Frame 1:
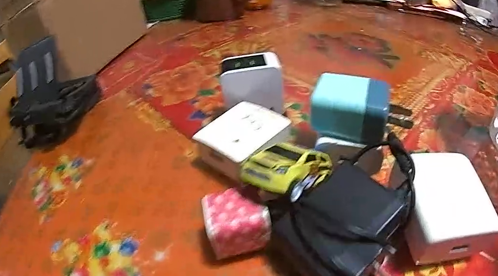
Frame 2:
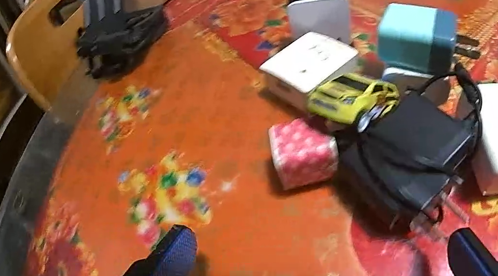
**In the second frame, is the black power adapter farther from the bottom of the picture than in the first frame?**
yes

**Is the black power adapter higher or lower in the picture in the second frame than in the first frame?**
higher

